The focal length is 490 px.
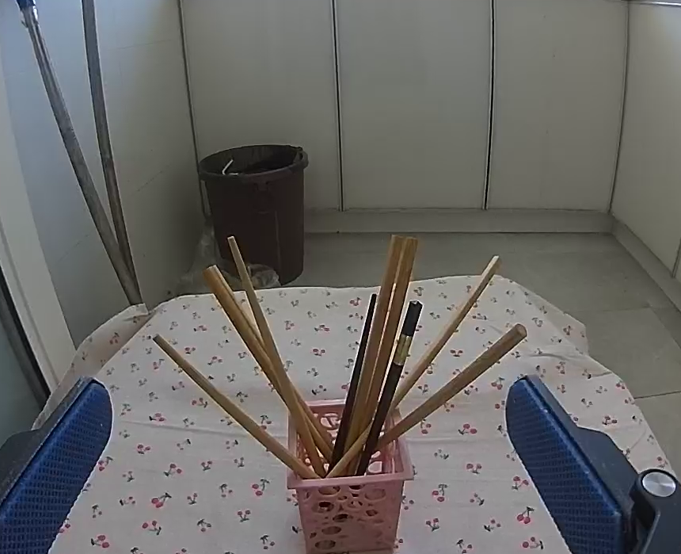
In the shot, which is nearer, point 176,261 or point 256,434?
point 256,434

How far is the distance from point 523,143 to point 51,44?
113.6cm

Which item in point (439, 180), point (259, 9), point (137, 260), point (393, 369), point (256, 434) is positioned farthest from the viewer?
point (439, 180)

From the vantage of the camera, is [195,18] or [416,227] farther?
[416,227]

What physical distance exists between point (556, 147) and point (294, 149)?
28.08 inches

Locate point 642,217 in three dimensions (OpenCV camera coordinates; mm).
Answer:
(808, -145, 1117)

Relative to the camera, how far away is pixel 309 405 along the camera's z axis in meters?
0.343

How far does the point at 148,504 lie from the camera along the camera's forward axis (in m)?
0.363

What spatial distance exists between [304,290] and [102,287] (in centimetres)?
38.7

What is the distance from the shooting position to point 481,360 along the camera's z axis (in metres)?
0.252

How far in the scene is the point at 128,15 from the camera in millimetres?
833

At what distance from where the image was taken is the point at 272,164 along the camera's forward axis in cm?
122.5

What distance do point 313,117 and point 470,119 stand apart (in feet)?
1.357

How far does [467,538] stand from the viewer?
33.5 cm

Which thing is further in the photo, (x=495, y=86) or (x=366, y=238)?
(x=366, y=238)

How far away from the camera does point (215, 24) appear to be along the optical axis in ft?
3.622

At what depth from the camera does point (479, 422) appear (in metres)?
0.441

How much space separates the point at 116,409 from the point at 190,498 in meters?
0.150

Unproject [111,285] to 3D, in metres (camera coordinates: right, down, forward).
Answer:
(-0.412, 0.020, 0.813)

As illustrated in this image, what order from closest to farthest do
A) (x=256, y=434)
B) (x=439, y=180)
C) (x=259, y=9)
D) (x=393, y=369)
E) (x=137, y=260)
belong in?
(x=256, y=434), (x=393, y=369), (x=137, y=260), (x=259, y=9), (x=439, y=180)

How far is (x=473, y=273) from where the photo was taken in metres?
1.215

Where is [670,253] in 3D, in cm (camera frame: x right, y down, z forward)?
(80.2, -4.4, 98.8)

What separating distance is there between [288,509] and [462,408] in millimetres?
192
